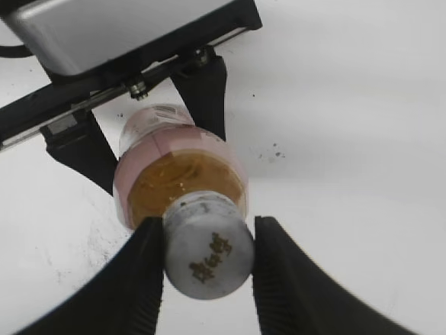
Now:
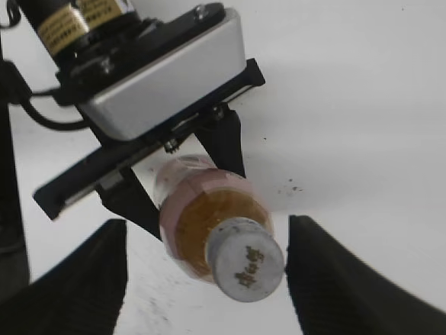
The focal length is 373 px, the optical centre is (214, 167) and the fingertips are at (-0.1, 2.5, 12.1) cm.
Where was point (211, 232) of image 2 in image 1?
[172, 203]
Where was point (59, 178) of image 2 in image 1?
out of view
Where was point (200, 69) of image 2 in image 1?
out of view
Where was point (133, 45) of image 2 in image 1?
out of view
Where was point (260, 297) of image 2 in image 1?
[215, 295]
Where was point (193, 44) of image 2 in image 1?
out of view
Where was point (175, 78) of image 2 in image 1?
out of view
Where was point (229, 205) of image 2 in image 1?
[199, 172]
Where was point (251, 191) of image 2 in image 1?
[228, 158]
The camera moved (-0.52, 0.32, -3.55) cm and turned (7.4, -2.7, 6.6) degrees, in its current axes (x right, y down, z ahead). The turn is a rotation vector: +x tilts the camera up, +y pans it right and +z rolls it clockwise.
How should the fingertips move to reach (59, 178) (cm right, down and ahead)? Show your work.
Same point in image 1: out of view, so can't triangulate
Estimated depth: about 22.0 cm
Right of the camera: about -9.0 cm
Down from the camera: about 0.6 cm
Offset = (right, down, depth) - fingertips = (-9.0, 0.6, 22.0) - (-0.1, 2.5, 12.1) = (-8.9, -1.9, 9.9) cm
Between the fingers? no
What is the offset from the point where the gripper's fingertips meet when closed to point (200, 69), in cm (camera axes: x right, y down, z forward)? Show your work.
Same point in image 1: out of view, so can't triangulate
Estimated depth: about 15.4 cm
Right of the camera = (x - centre x) * depth / focal length = (200 - 214) * 15.4 / 373 = -0.6 cm
Down from the camera = (y - centre y) * depth / focal length = (69 - 167) * 15.4 / 373 = -4.0 cm
Offset = (right, down, depth) - fingertips = (-0.6, -4.0, 15.4) - (-0.1, 2.5, 12.1) = (-0.5, -6.5, 3.3) cm
Between the fingers? no
